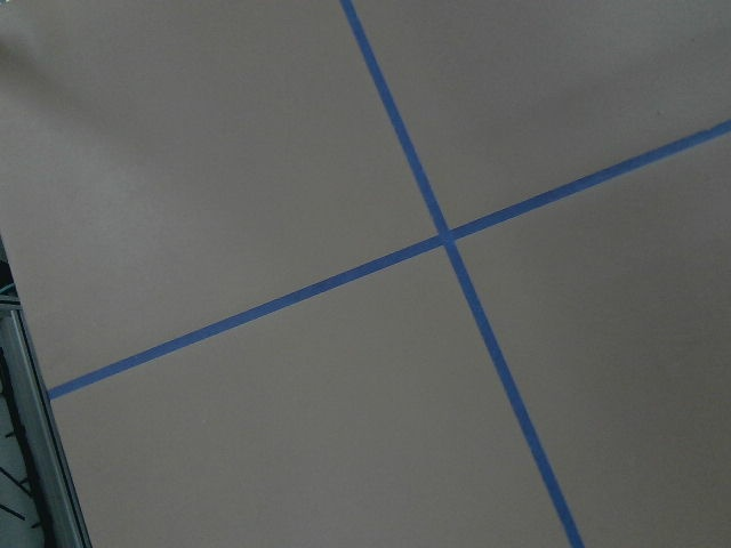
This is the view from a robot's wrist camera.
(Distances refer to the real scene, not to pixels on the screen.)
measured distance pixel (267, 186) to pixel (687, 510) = 44 cm.
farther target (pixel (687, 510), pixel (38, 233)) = Pixel (38, 233).
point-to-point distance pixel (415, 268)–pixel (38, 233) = 37 cm.
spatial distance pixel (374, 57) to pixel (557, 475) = 40 cm.
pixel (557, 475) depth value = 43 cm.
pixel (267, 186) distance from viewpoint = 49 cm.
